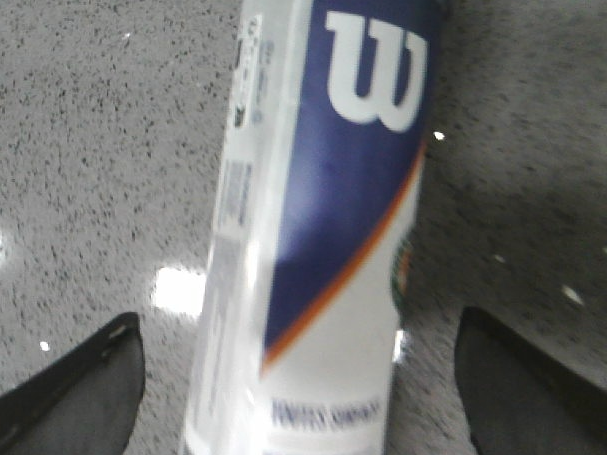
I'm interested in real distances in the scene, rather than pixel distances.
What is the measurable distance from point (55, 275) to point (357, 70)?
189 mm

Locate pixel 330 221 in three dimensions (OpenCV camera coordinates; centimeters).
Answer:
(0.8, -0.2, 14.6)

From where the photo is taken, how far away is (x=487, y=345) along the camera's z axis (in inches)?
3.89

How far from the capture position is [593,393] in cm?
8.0

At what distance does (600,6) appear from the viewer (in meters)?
0.196

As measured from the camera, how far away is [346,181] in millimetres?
145

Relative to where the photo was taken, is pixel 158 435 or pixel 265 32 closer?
pixel 265 32

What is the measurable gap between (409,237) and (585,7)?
127 mm

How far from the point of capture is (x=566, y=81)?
199 millimetres

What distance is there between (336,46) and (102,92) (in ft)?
0.482

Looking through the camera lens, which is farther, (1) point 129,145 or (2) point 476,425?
(1) point 129,145

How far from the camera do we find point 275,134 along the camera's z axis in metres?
0.147

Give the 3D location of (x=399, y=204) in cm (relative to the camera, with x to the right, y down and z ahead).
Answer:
(3.0, -0.7, 15.4)

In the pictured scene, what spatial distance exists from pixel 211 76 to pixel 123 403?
0.548 feet

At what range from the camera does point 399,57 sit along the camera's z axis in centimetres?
14.6

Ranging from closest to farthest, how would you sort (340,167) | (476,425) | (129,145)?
(476,425) → (340,167) → (129,145)

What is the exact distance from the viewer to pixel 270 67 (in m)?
0.149

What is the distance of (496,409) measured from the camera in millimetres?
97

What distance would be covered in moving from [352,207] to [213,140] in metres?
0.105

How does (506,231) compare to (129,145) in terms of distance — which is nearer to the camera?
(506,231)

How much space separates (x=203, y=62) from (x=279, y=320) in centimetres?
14.0

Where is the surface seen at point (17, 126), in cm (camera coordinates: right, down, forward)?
(-14.6, -5.2, 25.1)

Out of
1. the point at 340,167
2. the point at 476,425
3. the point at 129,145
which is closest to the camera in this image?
the point at 476,425
